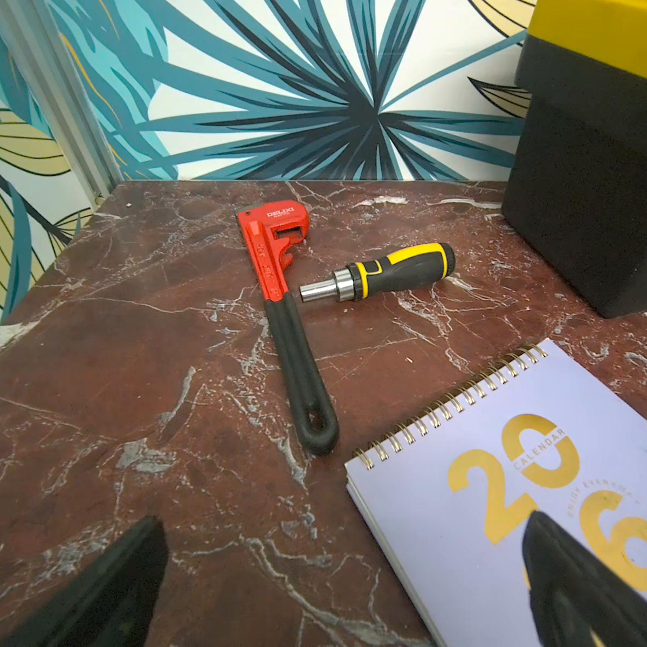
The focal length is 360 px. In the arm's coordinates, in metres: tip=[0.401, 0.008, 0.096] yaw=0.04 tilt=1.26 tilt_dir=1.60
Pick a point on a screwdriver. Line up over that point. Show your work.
Screwdriver: pixel (391, 272)
Going straight down, the gripper lands at: (338, 600)
Offset right in the picture ≈ 0.037 m
Offset up in the picture ≈ 0.176 m
Picture right, in the arm's axes = (cos(yaw), sin(yaw)) = (cos(0.04), sin(0.04)) = (0.999, 0.040)
Picture up, in the arm's axes = (-sin(yaw), cos(yaw)) = (-0.040, 0.999)
Move = offset right × picture right + offset up × picture up = 0.037 × (0.999, 0.040) + 0.176 × (-0.040, 0.999) = (0.030, 0.177) m
Target = tip + move = (0.401, 0.008) + (0.030, 0.177) = (0.431, 0.185) m
Distance to move = √(0.030² + 0.177²) = 0.180 m
Already lined up (within 0.02 m)? 0.180 ≥ 0.02, so no
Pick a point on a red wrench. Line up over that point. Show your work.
Red wrench: pixel (273, 269)
Going straight down, the gripper lands at: (338, 600)
Offset right in the picture ≈ -0.049 m
Offset up in the picture ≈ 0.186 m
Picture right, in the arm's axes = (cos(yaw), sin(yaw)) = (cos(0.04), sin(0.04)) = (0.999, 0.040)
Picture up, in the arm's axes = (-sin(yaw), cos(yaw)) = (-0.040, 0.999)
Move = offset right × picture right + offset up × picture up = -0.049 × (0.999, 0.040) + 0.186 × (-0.040, 0.999) = (-0.056, 0.184) m
Target = tip + move = (0.401, 0.008) + (-0.056, 0.184) = (0.345, 0.192) m
Distance to move = √((-0.056)² + 0.184²) = 0.192 m
Already lined up (within 0.02 m)? 0.192 ≥ 0.02, so no
